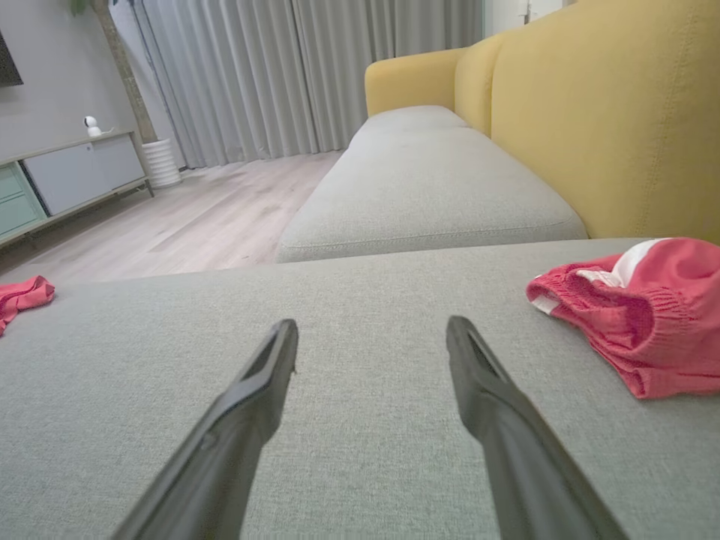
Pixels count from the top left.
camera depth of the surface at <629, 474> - 17.8 centimeters
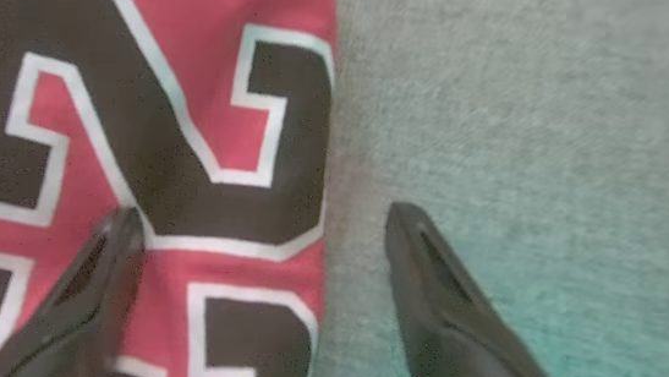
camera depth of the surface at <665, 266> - 11.1 centimeters
